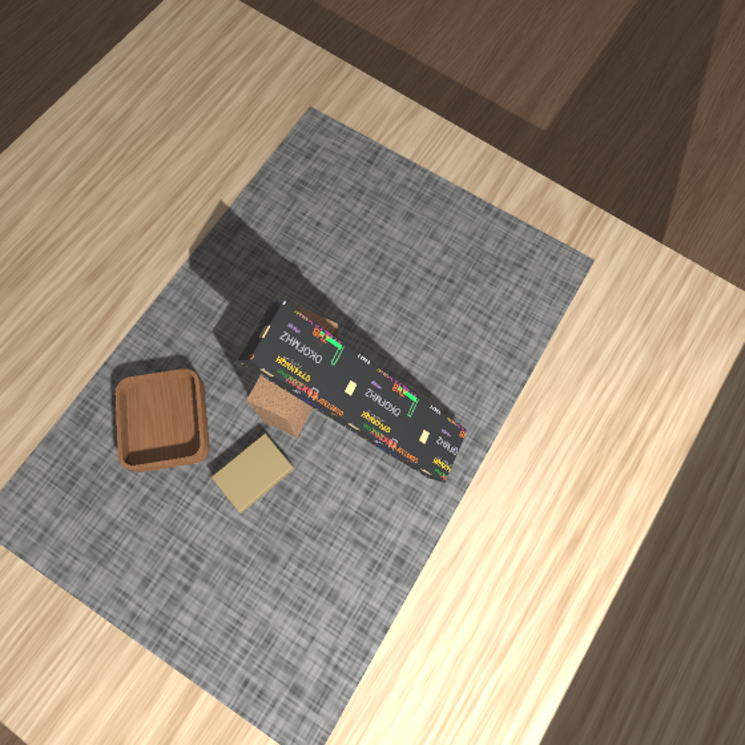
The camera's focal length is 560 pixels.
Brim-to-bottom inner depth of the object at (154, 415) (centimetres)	1.9 cm
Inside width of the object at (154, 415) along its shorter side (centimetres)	7.8 cm
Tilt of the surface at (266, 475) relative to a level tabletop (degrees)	1°
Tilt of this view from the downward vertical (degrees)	17°
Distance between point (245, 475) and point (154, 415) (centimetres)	12.1 cm
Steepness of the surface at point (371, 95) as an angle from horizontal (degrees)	0°
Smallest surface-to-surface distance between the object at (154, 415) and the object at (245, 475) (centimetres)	2.3 cm
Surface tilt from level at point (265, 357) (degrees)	34°
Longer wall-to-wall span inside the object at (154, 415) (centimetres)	9.0 cm
